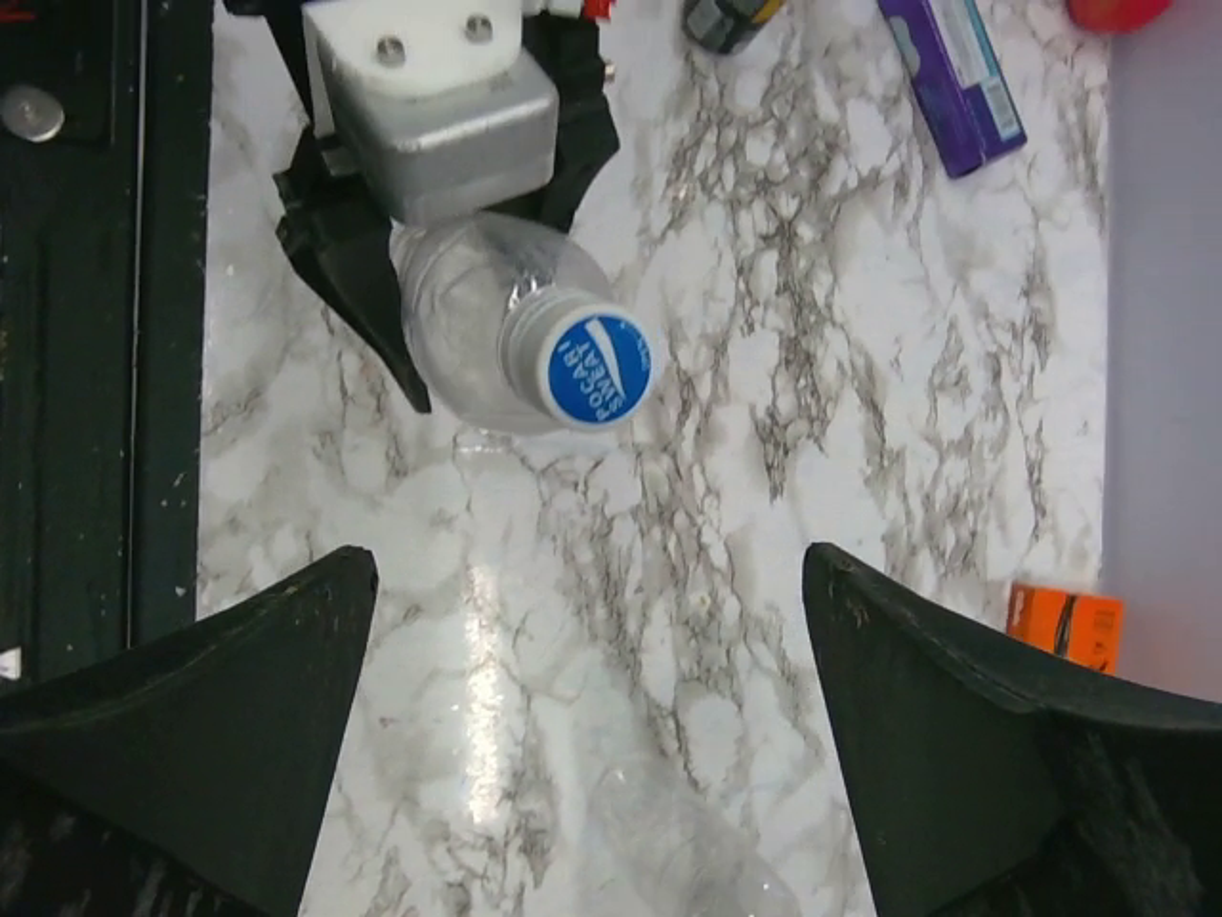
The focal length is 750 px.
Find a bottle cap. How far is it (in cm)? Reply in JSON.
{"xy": [575, 348], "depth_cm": 16.0}
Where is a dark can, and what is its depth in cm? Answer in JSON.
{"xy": [718, 27], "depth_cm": 50.2}
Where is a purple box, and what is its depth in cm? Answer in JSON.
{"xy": [965, 100], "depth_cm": 55.7}
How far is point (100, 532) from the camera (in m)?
0.422
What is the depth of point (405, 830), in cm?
47.0
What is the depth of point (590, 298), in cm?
16.7
